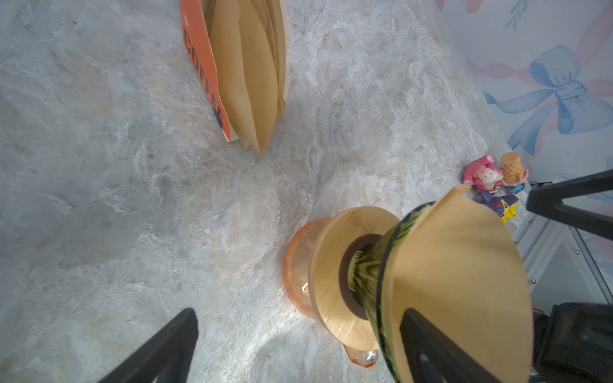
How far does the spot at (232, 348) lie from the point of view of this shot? ~219 mm
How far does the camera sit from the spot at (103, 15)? ~217 mm
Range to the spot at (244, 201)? ~240 mm
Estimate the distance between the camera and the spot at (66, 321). ~182 mm
